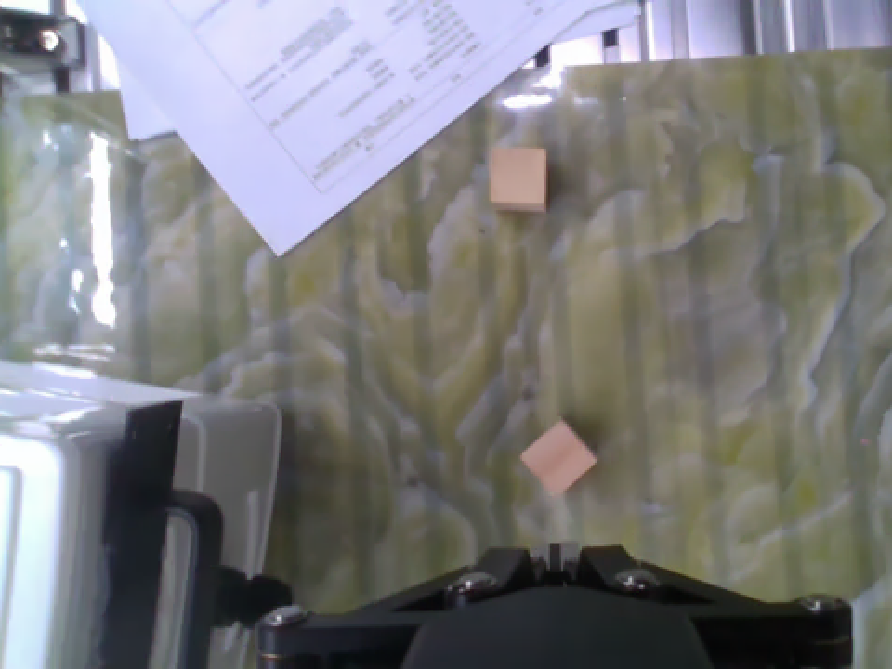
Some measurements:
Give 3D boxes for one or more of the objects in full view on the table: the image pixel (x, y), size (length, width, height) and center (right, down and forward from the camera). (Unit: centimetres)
small wooden cube: [519, 177], [3.1, 3.0, 3.0], [4.1, -8.2, 46.1] cm

